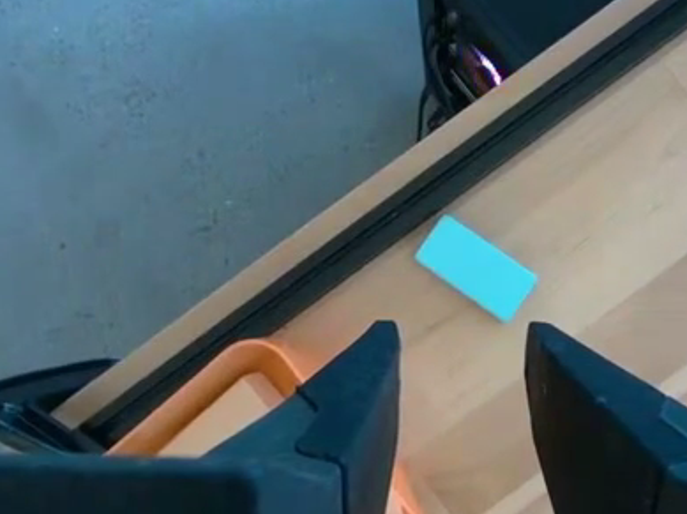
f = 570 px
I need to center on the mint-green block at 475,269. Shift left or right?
Right.
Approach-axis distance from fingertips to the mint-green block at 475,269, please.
18.8 centimetres.
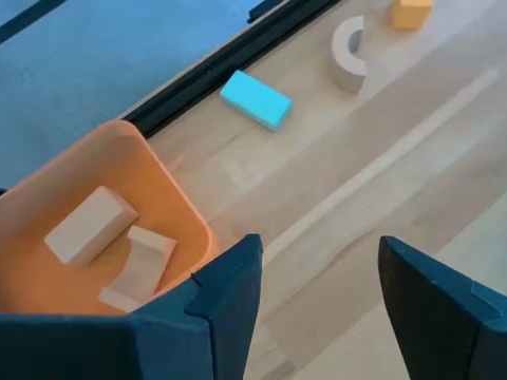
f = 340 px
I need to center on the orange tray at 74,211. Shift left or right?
Left.
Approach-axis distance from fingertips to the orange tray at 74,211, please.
15.3 centimetres.
